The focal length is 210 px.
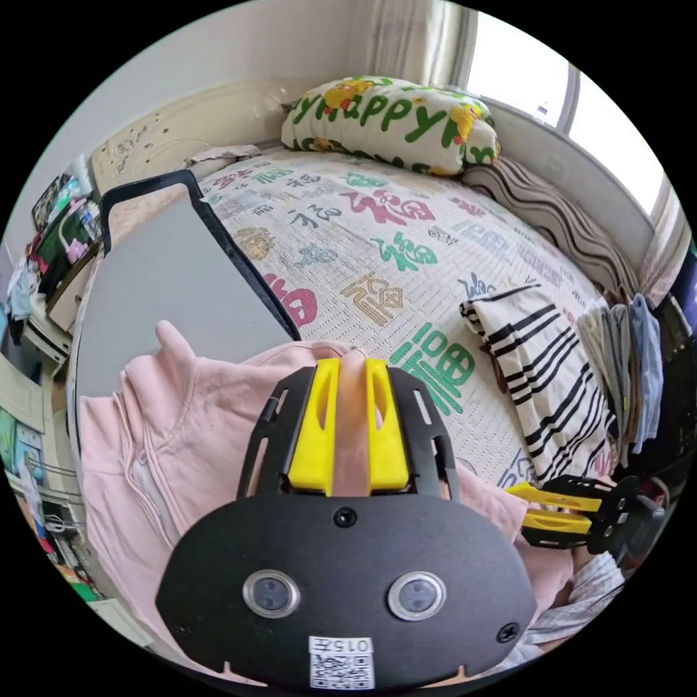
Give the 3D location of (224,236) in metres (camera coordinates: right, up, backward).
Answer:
(-0.261, 0.236, -0.352)

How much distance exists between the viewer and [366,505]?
47mm

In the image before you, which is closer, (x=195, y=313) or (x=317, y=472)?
(x=317, y=472)

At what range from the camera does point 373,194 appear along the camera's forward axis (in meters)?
0.459

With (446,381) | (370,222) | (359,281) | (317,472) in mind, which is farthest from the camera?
(370,222)

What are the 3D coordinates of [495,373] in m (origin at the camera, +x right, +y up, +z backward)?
(0.192, -0.031, -0.227)

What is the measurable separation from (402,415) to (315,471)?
0.042 metres

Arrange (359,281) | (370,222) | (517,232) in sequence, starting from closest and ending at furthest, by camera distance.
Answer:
(359,281) < (370,222) < (517,232)

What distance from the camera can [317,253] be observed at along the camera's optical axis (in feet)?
1.049

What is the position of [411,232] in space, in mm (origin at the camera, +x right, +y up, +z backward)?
(125, 231, -364)

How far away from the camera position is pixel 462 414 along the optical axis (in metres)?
0.202

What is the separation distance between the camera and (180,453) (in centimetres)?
14.8

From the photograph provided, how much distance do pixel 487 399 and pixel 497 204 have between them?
2.910 ft

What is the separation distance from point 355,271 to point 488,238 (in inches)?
15.28

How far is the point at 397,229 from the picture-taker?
1.201 feet

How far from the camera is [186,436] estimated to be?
0.157 metres

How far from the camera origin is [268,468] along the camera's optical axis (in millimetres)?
62

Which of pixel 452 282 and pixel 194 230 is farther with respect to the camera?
pixel 194 230

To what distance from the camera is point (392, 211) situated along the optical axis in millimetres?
406

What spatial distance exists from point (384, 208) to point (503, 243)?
0.323 meters

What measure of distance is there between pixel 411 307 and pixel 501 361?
137 mm

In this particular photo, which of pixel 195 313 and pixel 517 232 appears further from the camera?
pixel 517 232

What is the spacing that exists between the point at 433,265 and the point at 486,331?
15.0 centimetres
